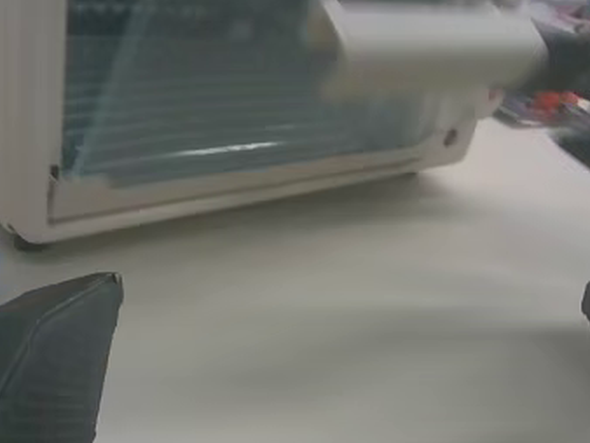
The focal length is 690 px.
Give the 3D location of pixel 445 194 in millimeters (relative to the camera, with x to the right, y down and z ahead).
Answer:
(98, -17, 449)

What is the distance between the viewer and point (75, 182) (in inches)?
11.67

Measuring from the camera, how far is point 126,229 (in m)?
0.333

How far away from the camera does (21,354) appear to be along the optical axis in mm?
69

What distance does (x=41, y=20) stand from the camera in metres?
0.255

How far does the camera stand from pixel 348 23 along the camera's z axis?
26.3cm

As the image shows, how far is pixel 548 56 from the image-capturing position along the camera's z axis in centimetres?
30.0

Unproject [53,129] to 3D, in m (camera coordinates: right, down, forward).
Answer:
(-0.097, -0.037, 0.279)

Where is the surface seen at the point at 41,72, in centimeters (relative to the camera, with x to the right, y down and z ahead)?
(-9.6, -5.7, 26.5)

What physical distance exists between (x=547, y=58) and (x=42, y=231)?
9.04 inches

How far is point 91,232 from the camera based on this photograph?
0.312m

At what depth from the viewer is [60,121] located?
0.280 metres

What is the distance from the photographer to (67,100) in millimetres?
281

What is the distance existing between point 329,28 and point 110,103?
0.321 feet
